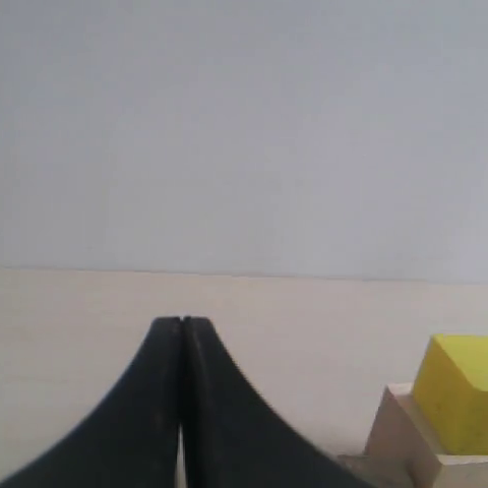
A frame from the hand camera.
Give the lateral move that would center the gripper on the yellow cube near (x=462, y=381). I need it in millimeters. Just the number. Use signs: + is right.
195

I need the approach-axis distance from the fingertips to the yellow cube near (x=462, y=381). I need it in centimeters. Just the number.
19.1

